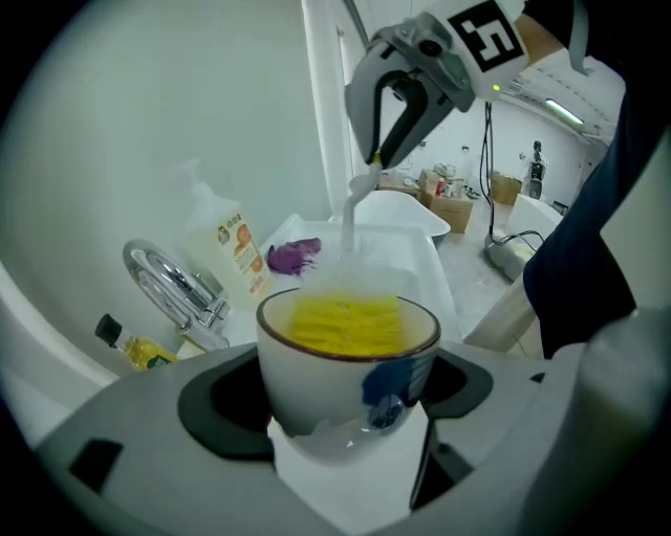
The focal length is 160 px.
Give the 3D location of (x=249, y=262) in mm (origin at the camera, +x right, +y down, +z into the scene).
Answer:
(-173, -5, 286)

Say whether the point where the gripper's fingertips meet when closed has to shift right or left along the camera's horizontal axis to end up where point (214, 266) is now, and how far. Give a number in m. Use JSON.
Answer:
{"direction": "left", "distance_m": 0.226}

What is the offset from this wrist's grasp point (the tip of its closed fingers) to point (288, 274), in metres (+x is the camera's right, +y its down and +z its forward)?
(-0.139, -0.027, 0.303)

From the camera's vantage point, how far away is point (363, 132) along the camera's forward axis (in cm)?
11.7

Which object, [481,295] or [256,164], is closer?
[256,164]

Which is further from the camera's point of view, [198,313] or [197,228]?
[198,313]

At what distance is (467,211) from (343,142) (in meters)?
1.971

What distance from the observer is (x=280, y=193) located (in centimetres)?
71.8

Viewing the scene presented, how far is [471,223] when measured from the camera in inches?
89.20

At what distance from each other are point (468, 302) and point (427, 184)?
5.510ft

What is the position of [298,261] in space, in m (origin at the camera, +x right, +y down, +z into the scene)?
(-0.107, -0.010, 0.422)

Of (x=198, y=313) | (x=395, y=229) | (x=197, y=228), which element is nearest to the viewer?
(x=197, y=228)

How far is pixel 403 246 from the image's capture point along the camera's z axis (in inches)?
18.55

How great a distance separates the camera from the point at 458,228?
6.664 feet

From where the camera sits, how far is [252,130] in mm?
467

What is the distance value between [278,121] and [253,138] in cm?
22.7

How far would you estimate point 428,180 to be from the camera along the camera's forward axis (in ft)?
6.433

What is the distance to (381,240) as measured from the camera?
1.661ft

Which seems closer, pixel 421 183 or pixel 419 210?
pixel 419 210

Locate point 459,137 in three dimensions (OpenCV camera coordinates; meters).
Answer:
(3.223, -3.378, 2.876)

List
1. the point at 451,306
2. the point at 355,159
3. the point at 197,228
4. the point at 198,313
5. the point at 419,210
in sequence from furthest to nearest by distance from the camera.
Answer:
the point at 355,159
the point at 419,210
the point at 451,306
the point at 198,313
the point at 197,228

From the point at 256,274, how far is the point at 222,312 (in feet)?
0.331

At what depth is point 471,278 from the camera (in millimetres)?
1474

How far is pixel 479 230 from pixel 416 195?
1.299 metres

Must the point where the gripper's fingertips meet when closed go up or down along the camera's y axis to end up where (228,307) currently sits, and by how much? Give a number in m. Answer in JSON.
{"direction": "down", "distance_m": 0.031}

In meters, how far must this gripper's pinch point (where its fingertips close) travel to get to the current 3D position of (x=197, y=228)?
0.255

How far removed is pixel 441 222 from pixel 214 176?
4.048 feet
